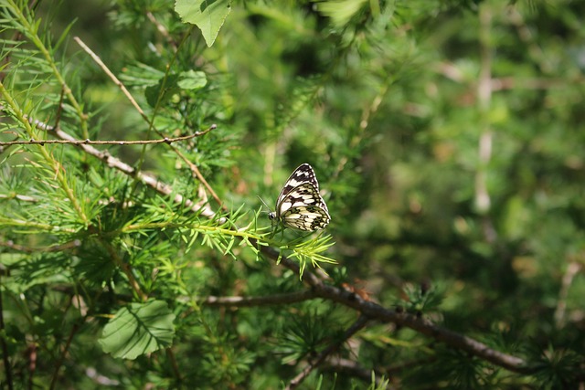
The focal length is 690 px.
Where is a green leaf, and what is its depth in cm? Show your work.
Position in the image: (139, 330)
Endpoints: (101, 345), (174, 315)
Span in pixels = √((174 - 101)² + (345 - 315)²) = 79 px
Actual span ≈ 3.7 cm
Depth = focal length × actual span / span in pixels = 690 × 3.7 / 79 = 32.3 cm
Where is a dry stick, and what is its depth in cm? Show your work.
Position in the image: (406, 320)
Endpoints: (261, 248), (530, 371)
Span in pixels = √((530 - 261)² + (371 - 248)²) = 296 px
Actual span ≈ 15.3 cm
Depth = focal length × actual span / span in pixels = 690 × 15.3 / 296 = 35.7 cm
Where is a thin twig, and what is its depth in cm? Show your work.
Position in the image: (148, 121)
Endpoints: (75, 36), (227, 208)
Span in pixels = √((227 - 75)² + (208 - 36)²) = 230 px
Actual span ≈ 11.1 cm
Depth = focal length × actual span / span in pixels = 690 × 11.1 / 230 = 33.3 cm
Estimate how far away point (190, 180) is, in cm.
34.3
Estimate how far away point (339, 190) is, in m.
0.386
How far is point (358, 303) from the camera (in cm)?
34.7
